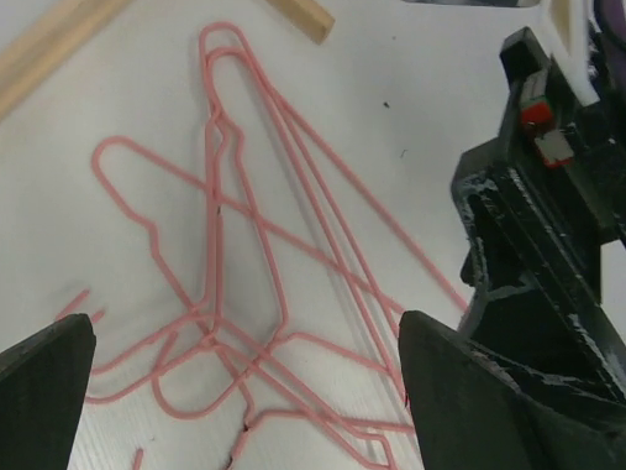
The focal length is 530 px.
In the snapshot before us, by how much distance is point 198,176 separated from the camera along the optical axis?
393mm

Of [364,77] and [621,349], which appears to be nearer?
[621,349]

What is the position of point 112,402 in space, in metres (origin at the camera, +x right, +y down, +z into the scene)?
(-0.136, 0.114, 0.345)

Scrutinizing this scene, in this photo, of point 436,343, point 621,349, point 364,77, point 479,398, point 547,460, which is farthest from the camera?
point 364,77

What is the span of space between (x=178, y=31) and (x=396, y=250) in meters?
0.240

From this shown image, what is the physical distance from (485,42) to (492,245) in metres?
0.374

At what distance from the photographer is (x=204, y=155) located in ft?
1.305

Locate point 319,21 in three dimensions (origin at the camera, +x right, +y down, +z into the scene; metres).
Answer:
(0.003, -0.164, 0.420)

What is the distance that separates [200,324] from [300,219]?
0.354ft

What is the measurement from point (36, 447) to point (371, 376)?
312 mm

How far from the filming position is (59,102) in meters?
0.379

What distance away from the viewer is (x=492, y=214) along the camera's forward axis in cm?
15.1

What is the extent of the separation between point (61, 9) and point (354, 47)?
0.743 ft

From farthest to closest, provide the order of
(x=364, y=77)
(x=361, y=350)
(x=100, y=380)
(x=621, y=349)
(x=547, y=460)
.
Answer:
(x=364, y=77) > (x=361, y=350) > (x=100, y=380) > (x=621, y=349) > (x=547, y=460)

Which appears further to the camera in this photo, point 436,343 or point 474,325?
point 474,325

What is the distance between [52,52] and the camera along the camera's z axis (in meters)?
0.365

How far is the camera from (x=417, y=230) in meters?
0.426

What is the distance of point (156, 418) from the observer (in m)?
0.349

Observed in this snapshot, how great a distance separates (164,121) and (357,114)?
151mm

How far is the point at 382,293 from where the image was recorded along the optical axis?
1.336 ft

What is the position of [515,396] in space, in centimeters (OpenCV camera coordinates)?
(3.2, 2.6, 8.9)

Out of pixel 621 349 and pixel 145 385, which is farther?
pixel 145 385

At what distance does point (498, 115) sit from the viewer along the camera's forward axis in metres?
0.465
